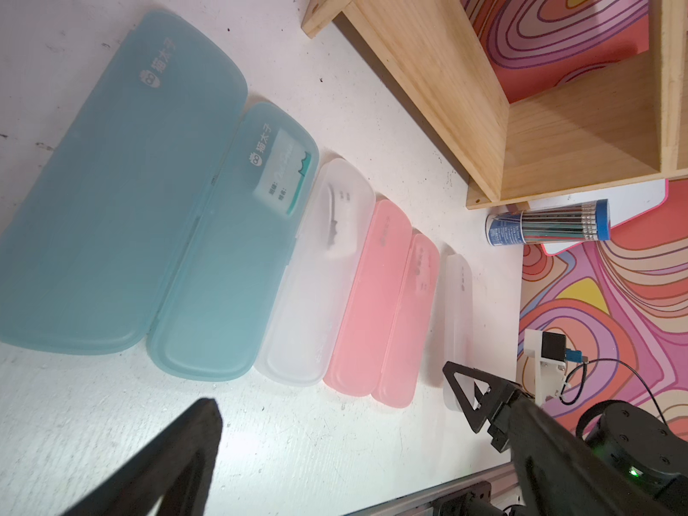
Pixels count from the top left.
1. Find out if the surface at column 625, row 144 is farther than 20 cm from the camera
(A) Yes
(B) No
A
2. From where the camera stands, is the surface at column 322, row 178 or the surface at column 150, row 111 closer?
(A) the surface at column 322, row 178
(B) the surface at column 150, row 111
B
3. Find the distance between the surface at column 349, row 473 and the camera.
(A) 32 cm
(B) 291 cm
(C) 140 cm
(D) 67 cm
A
